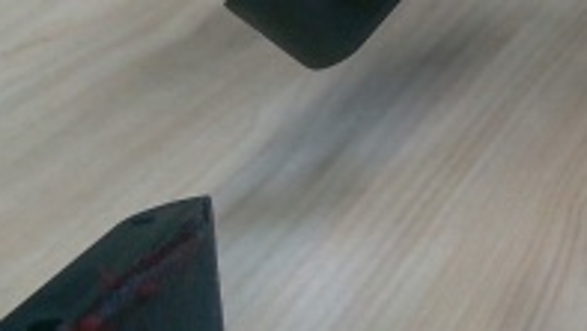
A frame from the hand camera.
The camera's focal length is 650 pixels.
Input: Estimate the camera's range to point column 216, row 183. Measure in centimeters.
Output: 22.6 centimeters or so.
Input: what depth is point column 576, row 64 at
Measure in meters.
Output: About 0.251 meters.
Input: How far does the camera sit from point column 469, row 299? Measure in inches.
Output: That's 7.5 inches.
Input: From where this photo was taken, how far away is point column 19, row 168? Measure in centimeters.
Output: Point column 19, row 168 sits about 23.6 centimeters away.
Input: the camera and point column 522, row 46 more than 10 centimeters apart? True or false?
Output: true
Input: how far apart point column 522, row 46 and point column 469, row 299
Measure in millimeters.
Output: Estimated: 122 millimeters.
